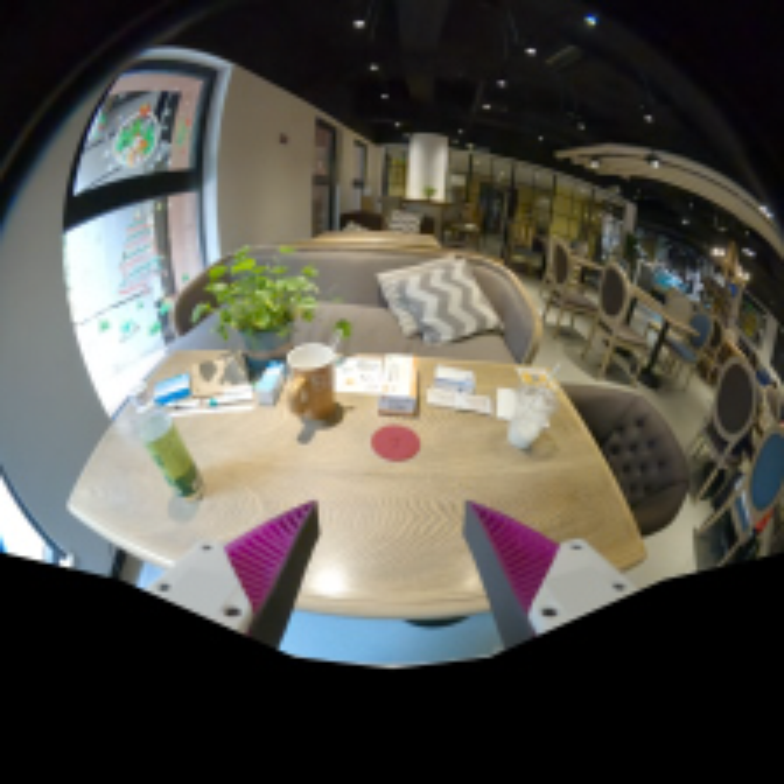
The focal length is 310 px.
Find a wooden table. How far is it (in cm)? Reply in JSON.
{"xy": [351, 526], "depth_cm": 41.6}
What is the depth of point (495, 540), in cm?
10.6
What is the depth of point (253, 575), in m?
0.078
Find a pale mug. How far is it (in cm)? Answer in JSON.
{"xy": [313, 376], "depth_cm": 52.5}
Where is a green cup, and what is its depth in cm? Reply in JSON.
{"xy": [173, 460], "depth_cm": 35.5}
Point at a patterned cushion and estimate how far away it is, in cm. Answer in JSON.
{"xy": [439, 299], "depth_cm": 137.4}
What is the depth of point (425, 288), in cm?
139.3
